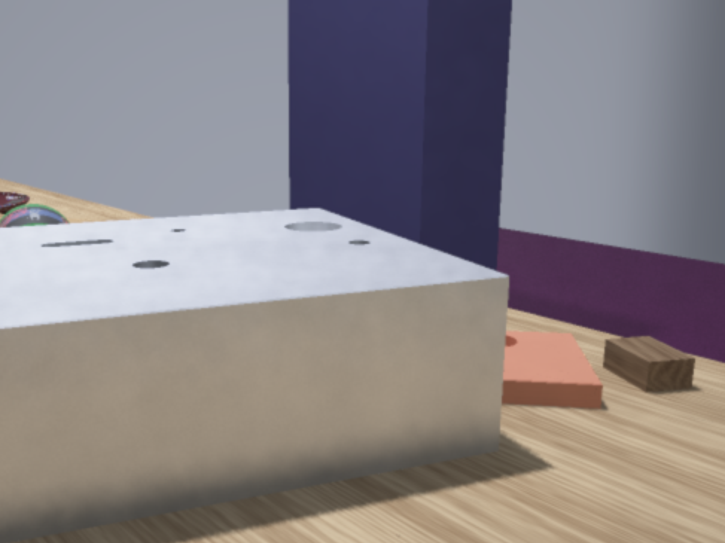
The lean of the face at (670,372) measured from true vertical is 0 deg.
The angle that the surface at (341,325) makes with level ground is 90 deg.
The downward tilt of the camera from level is 13 deg.
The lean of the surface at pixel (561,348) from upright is 90 deg.
